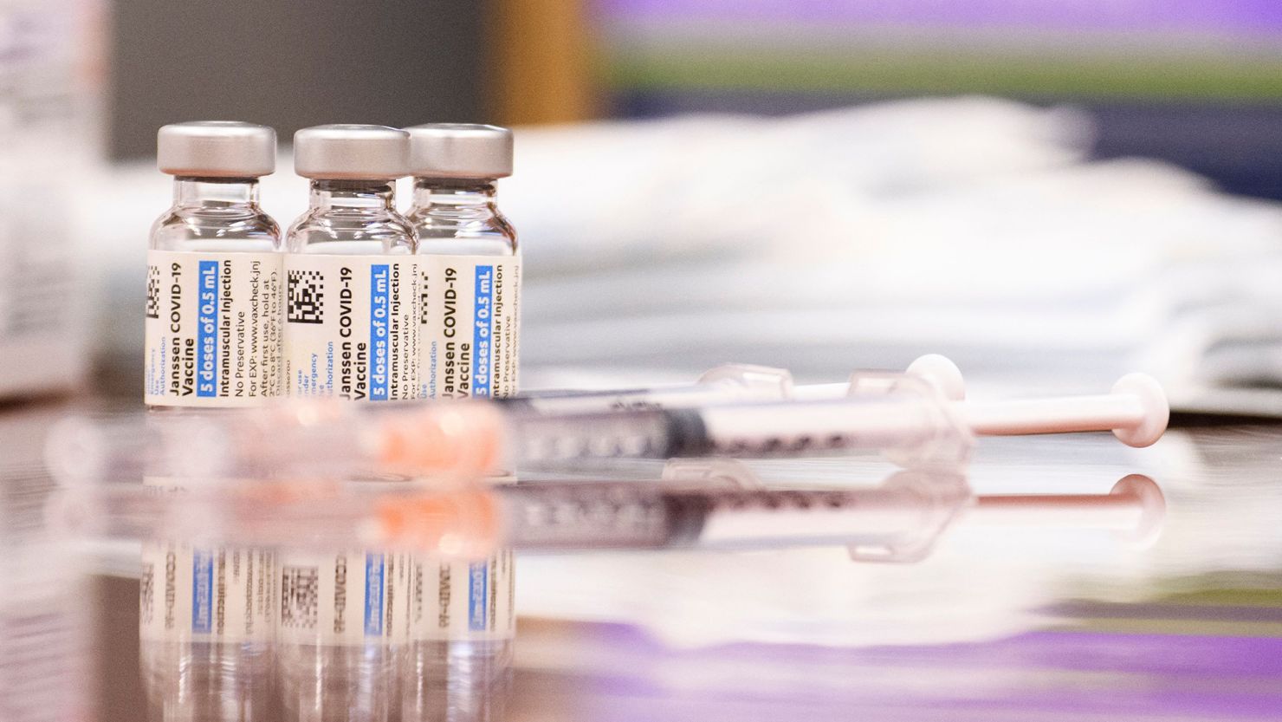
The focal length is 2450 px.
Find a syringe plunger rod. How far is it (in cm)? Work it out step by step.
Position in the image: (1077, 414)
Opposite edges: (961, 419), (1169, 409)
Span in pixels = √((1169 − 961)² + (419 − 409)²) = 208 px
Real span ≈ 2.4 cm
Depth = focal length × real span ÷ span in pixels = 2450 × 2.4 ÷ 208 = 28.3 cm
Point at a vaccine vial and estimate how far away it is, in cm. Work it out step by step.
Position in the image: (213, 272)
Opposite edges: (210, 406), (218, 120)
Span in pixels = √((218 − 210)² + (406 − 120)²) = 286 px
Real span ≈ 3.2 cm
Depth = focal length × real span ÷ span in pixels = 2450 × 3.2 ÷ 286 = 27.4 cm
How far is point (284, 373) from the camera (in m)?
0.272
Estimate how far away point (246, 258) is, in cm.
27.2
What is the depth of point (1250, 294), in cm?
34.3
